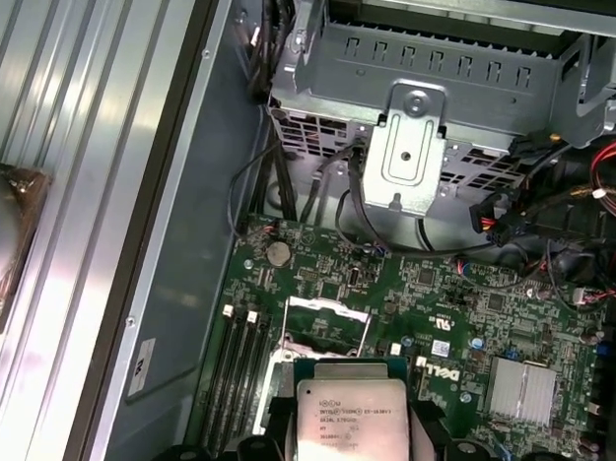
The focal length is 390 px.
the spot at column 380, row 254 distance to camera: 32.1 cm
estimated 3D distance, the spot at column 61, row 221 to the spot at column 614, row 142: 44.0 cm
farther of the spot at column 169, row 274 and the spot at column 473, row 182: The spot at column 473, row 182
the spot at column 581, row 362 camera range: 30.2 cm
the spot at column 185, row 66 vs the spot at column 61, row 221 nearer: The spot at column 185, row 66
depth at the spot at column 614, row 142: 22.4 cm
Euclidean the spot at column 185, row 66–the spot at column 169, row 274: 10.9 cm
